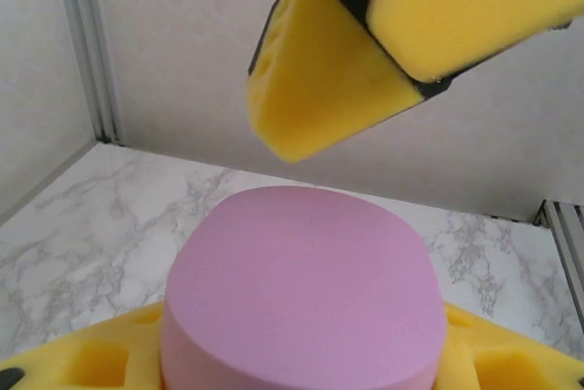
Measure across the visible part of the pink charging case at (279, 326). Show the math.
Real span ≈ 3.5 cm
Edge pixels: (162, 326), (445, 326)
Apparent span = 445 − 162 = 283 px
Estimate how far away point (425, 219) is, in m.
0.639
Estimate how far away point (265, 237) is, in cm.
6.9
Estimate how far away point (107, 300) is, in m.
0.493
